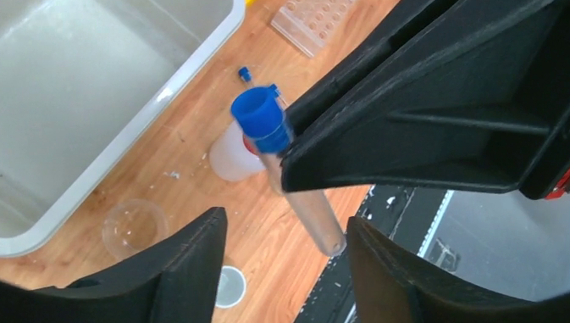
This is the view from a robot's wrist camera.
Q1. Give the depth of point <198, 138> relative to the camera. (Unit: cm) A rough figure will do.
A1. 45 cm

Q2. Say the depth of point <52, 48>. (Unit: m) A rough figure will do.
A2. 0.40 m

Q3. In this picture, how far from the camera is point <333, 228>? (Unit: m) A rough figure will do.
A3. 0.14 m

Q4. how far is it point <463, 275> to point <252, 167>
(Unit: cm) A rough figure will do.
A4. 40 cm

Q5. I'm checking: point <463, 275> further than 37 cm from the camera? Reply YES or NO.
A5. YES

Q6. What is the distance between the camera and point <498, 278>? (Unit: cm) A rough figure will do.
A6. 59 cm

